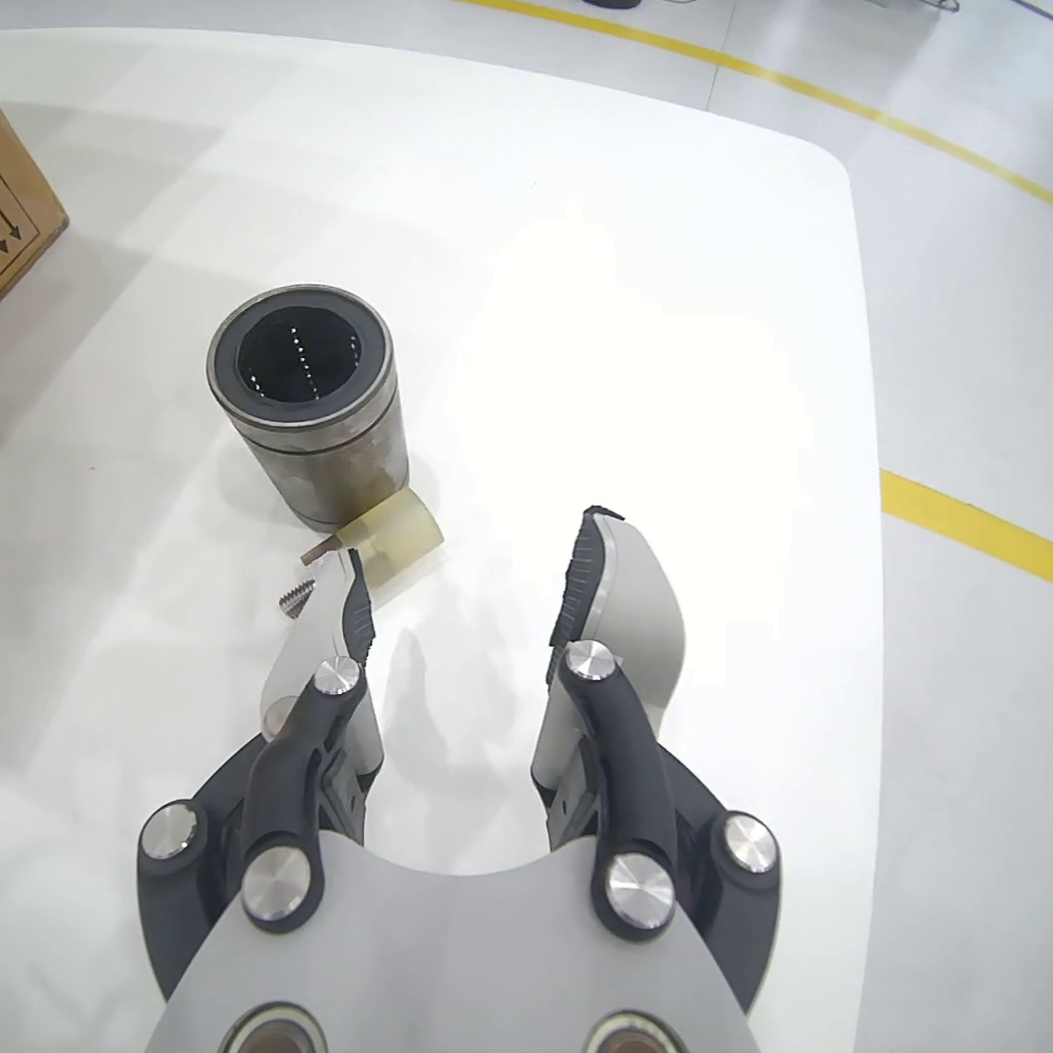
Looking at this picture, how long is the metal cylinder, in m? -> About 0.075 meters
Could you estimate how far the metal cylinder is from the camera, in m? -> About 0.154 meters
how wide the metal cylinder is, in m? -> About 0.049 meters
